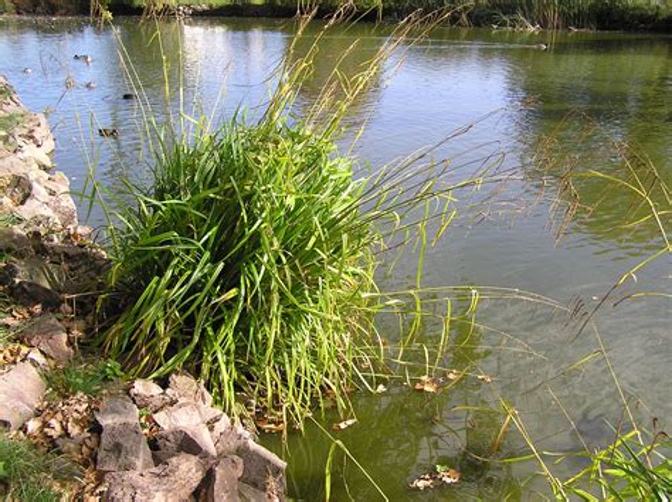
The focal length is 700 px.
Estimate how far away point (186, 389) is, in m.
3.297
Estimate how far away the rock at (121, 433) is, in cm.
264.3
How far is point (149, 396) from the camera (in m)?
3.113
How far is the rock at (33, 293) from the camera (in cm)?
346.7
